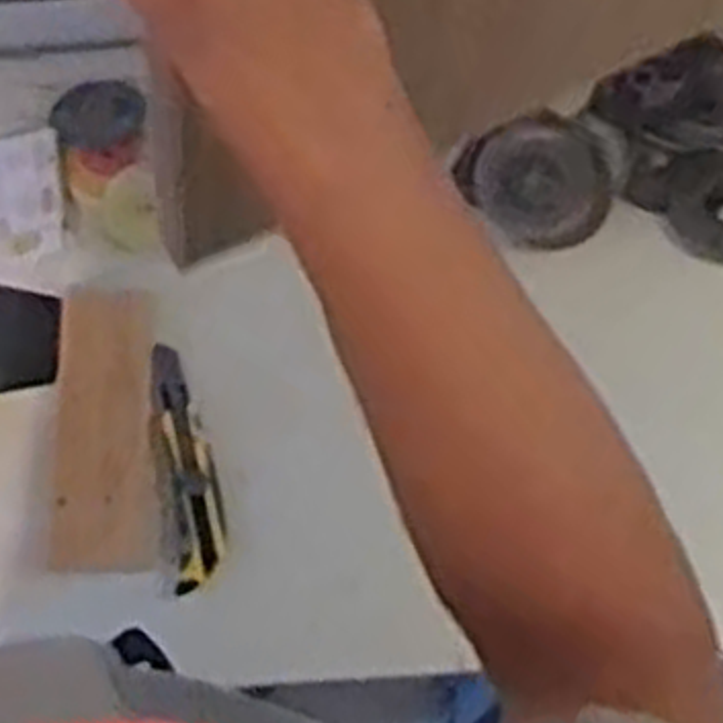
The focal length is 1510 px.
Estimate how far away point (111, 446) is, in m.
1.186
